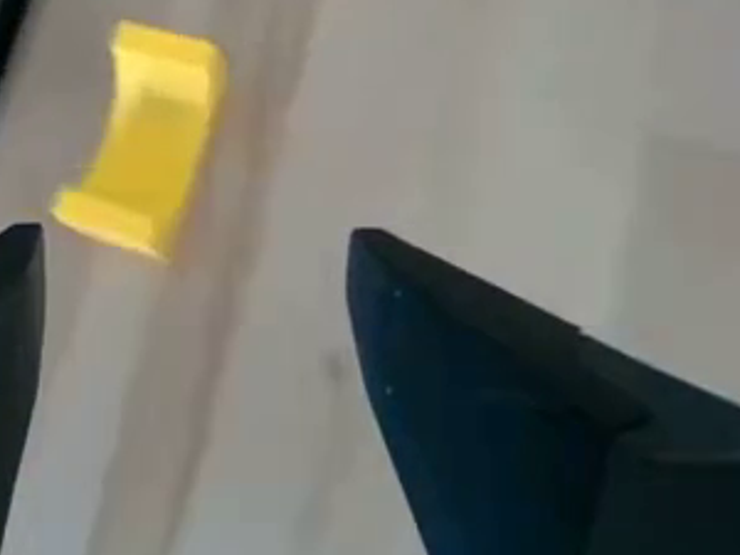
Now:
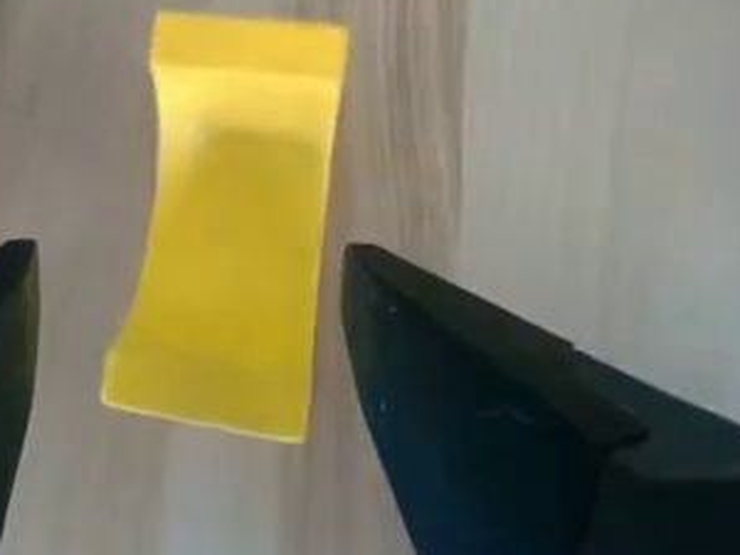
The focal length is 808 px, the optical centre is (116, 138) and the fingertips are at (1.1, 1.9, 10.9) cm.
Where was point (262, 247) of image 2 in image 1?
[160, 157]
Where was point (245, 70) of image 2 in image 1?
[165, 60]
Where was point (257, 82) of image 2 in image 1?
[171, 68]
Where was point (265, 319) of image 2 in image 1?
[158, 195]
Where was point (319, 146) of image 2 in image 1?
[200, 108]
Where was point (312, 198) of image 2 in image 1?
[192, 136]
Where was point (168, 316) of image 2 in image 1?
[106, 182]
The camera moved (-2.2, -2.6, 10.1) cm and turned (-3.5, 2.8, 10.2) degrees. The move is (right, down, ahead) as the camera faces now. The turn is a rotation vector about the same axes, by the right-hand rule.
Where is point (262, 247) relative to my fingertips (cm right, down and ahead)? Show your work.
Same point in image 1: (160, 157)
Lens distortion: small
Corrected for the turn = (160, 157) rotated by (3.5, -2.8, -10.2) degrees = (119, 103)
Disparity in y = 103 − 247 = -144 px
Pixels from centre = 103 − 138 = -35 px
Depth = (focal length × move down − pixels from centre × move ahead) / disparity = (808 × (-2.6) − (-35) × 10.1) / (-144) = (-2100.8 − (-353.5)) / (-144) = -1747.3 / (-144) = 12.1 cm
Right of the camera = (x − centre x) × depth / focal length = (262 − 116) × 12.1 / 808 = 2.2 cm
Down from the camera = (y − centre y) × depth / focal length = (247 − 138) × 12.1 / 808 = 1.6 cm
Offset = (right, down, depth) − fingertips = (2.2, 1.6, 12.1) − (1.1, 1.9, 10.9) = (1.1, -0.3, 1.2) cm
Between the fingers? maybe
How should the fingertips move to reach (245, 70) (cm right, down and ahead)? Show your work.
Same point in image 1: (165, 60)
Lens distortion: small
Corrected for the turn = (165, 60) rotated by (3.5, -2.8, -10.2) degrees = (107, 6)
Disparity in x = 107 − 245 = -138 px
Pixels from centre = 107 − 116 = -9 px
Depth = (focal length × move right − pixels from centre × move ahead) / disparity = (808 × (-2.2) − (-9) × 10.1) / (-138) = (-1777.6 − (-90.9)) / (-138) = -1686.7 / (-138) = 12.2 cm
Right of the camera = (x − centre x) × depth / focal length = (245 − 116) × 12.2 / 808 = 1.9 cm
Down from the camera = (y − centre y) × depth / focal length = (70 − 138) × 12.2 / 808 = -1.0 cm
Offset = (right, down, depth) − fingertips = (1.9, -1.0, 12.2) − (1.1, 1.9, 10.9) = (0.8, -2.9, 1.3) cm
Between the fingers? no
